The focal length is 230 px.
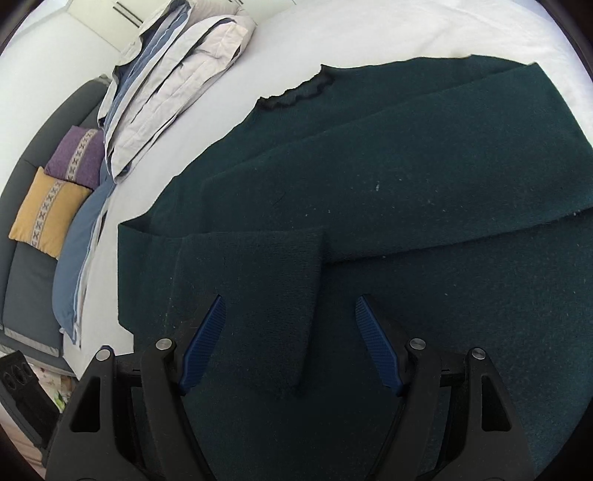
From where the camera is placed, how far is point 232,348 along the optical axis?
12.3cm

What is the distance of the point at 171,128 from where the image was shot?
514mm

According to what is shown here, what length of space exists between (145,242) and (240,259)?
0.159m

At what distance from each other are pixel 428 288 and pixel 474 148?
3.56 inches

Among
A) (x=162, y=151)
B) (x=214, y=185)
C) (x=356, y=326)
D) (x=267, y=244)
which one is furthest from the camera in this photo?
(x=162, y=151)

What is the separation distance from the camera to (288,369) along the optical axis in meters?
0.105

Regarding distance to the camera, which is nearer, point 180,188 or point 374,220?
point 374,220

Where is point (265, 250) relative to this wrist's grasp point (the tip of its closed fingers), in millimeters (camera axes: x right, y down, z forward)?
(-15, -29, 5)

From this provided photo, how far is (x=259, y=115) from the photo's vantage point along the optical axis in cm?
23.2

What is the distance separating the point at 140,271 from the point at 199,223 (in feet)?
0.320

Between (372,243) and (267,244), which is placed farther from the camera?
(267,244)

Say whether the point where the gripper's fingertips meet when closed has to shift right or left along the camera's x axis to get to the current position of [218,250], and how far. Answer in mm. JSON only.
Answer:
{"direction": "left", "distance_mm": 49}

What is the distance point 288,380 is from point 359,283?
6.4 cm

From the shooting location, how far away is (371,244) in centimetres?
11.3

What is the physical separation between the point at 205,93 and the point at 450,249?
61.7 cm

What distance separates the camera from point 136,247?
0.750 feet

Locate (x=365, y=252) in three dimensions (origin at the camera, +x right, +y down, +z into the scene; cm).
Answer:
(4.0, 0.7, 11.4)

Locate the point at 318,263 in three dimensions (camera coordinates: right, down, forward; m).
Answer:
(0.016, 0.013, 0.119)

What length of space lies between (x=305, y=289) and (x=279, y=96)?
0.221 meters

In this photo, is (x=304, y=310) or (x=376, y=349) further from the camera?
(x=304, y=310)

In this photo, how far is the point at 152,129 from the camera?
1.768ft

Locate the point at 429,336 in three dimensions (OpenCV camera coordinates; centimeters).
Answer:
(7.0, 4.9, 8.9)

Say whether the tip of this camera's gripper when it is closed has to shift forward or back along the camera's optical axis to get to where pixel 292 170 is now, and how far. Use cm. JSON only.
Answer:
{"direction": "forward", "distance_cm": 3.6}

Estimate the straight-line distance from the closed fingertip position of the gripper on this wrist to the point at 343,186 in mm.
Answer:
78

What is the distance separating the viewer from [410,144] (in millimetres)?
123

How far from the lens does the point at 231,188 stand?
189mm

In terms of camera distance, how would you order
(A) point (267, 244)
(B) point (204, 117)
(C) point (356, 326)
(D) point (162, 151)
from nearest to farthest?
(C) point (356, 326) < (A) point (267, 244) < (B) point (204, 117) < (D) point (162, 151)
